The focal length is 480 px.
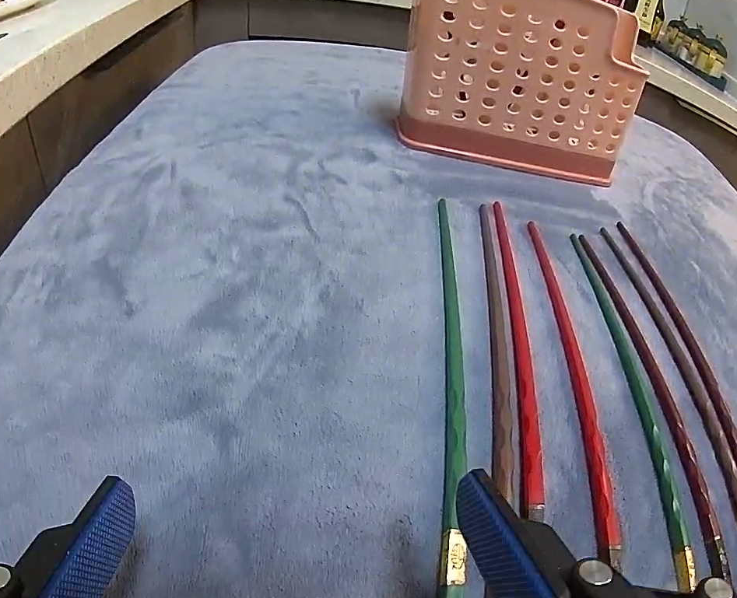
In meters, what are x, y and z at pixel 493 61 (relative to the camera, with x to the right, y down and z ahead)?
(0.089, -0.162, 0.291)

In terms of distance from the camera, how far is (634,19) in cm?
29.9

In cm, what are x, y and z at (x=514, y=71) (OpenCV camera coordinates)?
(10.5, -15.7, 29.3)

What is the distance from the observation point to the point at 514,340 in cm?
21.6

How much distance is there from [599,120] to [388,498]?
314 millimetres

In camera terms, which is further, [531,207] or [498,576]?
[531,207]

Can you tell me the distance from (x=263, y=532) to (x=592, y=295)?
21.3 centimetres

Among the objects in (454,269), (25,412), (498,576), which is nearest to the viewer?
(498,576)

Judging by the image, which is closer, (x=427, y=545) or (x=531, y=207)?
(x=427, y=545)

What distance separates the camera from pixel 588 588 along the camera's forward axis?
6.8cm

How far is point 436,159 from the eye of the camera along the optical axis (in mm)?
331

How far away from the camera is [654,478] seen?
17.5cm

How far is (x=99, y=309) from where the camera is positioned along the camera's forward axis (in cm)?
19.2

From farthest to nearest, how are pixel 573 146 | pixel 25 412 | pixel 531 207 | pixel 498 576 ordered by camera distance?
pixel 573 146
pixel 531 207
pixel 25 412
pixel 498 576

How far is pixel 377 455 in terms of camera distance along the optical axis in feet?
0.55

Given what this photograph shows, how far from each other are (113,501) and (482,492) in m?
0.09

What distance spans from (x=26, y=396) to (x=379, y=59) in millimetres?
490

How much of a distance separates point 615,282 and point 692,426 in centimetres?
9.9

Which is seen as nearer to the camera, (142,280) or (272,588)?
(272,588)

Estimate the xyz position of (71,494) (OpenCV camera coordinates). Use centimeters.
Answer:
(-10.1, 6.7, 13.2)

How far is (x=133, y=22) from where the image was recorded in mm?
421

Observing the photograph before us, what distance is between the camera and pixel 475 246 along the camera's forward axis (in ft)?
0.86

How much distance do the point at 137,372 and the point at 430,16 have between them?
0.27m
